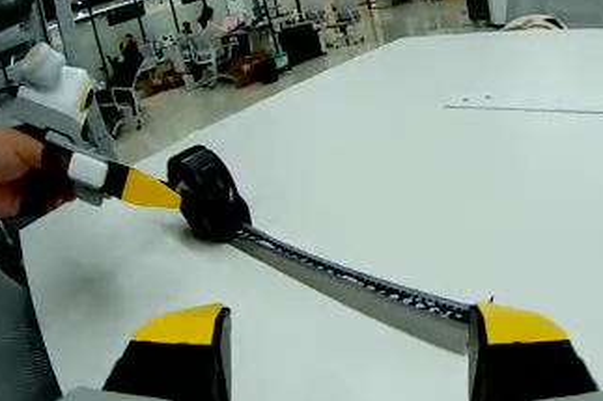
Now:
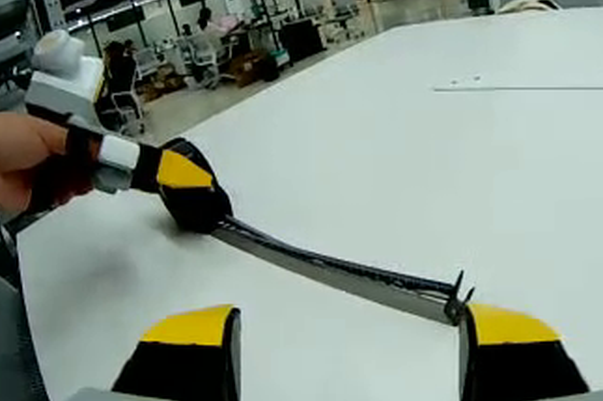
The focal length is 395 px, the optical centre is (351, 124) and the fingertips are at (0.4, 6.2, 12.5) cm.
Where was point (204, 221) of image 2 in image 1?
[221, 229]
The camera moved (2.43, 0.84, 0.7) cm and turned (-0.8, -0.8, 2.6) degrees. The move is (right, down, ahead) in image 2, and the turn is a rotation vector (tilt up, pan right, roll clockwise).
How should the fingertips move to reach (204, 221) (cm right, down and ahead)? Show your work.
In image 1: (221, 229)
Lens distortion: too large to triangulate
Depth by eye ≈ 34.3 cm
Right of the camera ≈ -13.7 cm
Down from the camera ≈ 9.1 cm
Offset = (right, down, depth) − fingertips = (-13.7, 9.1, 34.3) − (0.4, 6.2, 12.5) = (-14.1, 2.9, 21.8) cm
Between the fingers? no
